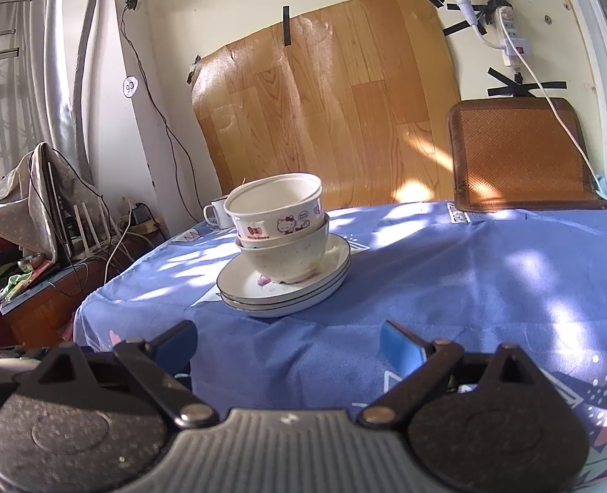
[request] What distance separates the spot at [129, 350] from the camera?
[reply] 7.7 cm
[request] Is the spot at [226, 359] or is the spot at [419, 89] the farther one from the camera?
[reply] The spot at [419, 89]
[request] How far away from the viewer does the spot at [65, 120] sit?
[reply] 100.5 cm
[request] I need to know which of the spot at [334, 325] and the spot at [377, 11] is farther from the camera.
[reply] The spot at [377, 11]
[request] Along the viewing direction, how far away is the spot at [466, 23]?
[reply] 52.9 cm
[request] What's the as-the-crow-flies distance from the spot at [377, 11] to the spot at [129, 350]?
[reply] 85.9 cm
